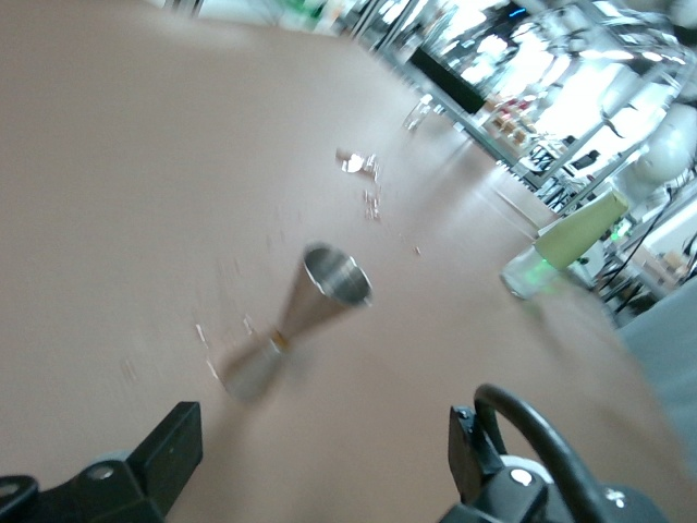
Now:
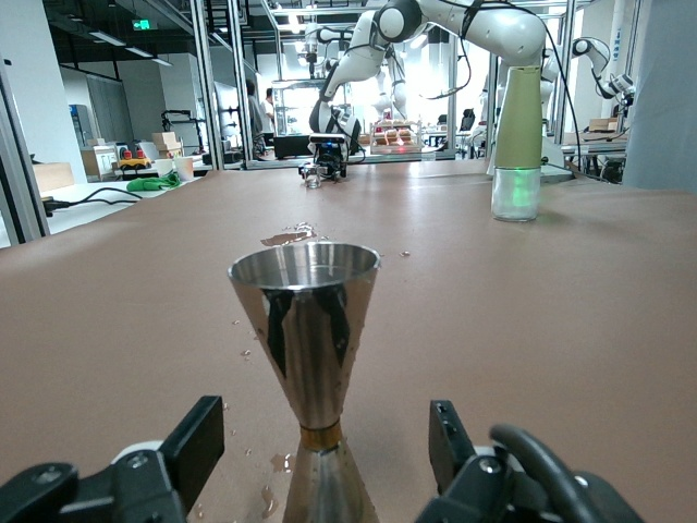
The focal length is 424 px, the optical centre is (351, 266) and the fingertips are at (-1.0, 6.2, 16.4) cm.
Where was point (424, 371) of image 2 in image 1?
[359, 343]
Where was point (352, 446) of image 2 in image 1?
[292, 353]
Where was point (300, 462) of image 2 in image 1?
[263, 340]
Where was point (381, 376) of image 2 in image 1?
[339, 328]
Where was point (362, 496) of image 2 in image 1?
[276, 377]
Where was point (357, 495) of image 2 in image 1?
[274, 375]
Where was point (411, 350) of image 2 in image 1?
[363, 325]
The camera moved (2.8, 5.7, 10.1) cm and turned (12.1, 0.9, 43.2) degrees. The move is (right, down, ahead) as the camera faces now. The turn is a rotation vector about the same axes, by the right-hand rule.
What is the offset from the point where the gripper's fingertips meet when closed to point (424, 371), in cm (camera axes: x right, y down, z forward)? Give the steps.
Same point in image 1: (359, 343)
Lens distortion: small
Without the rotation = (359, 343) rotated by (-12.1, -0.9, -43.2) degrees = (440, 406)
Shift in y = 406 − 371 = 35 px
Pixels from centre = 406 − 266 = 140 px
Depth = (focal length × move down − pixels from centre × move ahead) / shift = (424 × 5.7 − 140 × 10.1) / 35 = (2416.8 − 1414) / 35 = 1002.8 / 35 = 28.7 cm
Right of the camera = (x − centre x) × depth / focal length = (424 − 351) × 28.7 / 424 = 4.9 cm
Down from the camera = (y − centre y) × depth / focal length = (371 − 266) × 28.7 / 424 = 7.1 cm
Offset = (right, down, depth) − fingertips = (4.9, 7.1, 28.7) − (-1.0, 6.2, 16.4) = (5.9, 0.9, 12.3) cm
Is that point where the fingertips would close? no
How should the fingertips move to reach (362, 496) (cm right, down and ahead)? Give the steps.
Same point in image 1: (276, 377)
Lens distortion: small
Without the rotation = (276, 377) rotated by (-12.1, -0.9, -43.2) degrees = (402, 498)
Shift in x = 402 − 362 = 40 px
Pixels from centre = 402 − 351 = 51 px
Depth = (focal length × move right − pixels from centre × move ahead) / shift = (424 × 2.8 − 51 × 10.1) / 40 = (1187.2 − 515.1) / 40 = 672.1 / 40 = 16.8 cm
Right of the camera = (x − centre x) × depth / focal length = (362 − 351) × 16.8 / 424 = 0.4 cm
Down from the camera = (y − centre y) × depth / focal length = (496 − 266) × 16.8 / 424 = 9.1 cm
Offset = (right, down, depth) − fingertips = (0.4, 9.1, 16.8) − (-1.0, 6.2, 16.4) = (1.4, 2.9, 0.4) cm
Is that point where the fingertips would close? no
